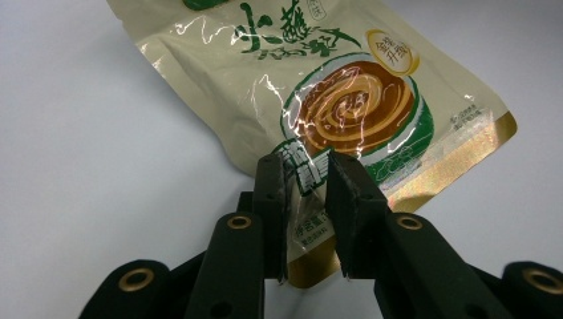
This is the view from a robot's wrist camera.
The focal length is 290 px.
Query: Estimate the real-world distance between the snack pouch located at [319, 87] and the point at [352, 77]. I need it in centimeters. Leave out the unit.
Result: 1.4
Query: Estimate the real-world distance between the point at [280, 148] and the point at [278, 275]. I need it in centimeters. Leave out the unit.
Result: 4.0
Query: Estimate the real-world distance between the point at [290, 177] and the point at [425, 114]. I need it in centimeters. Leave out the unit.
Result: 7.0
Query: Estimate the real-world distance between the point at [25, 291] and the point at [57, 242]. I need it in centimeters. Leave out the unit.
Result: 1.8
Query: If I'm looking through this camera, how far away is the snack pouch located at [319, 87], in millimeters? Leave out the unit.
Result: 103
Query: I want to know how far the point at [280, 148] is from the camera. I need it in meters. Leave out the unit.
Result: 0.097
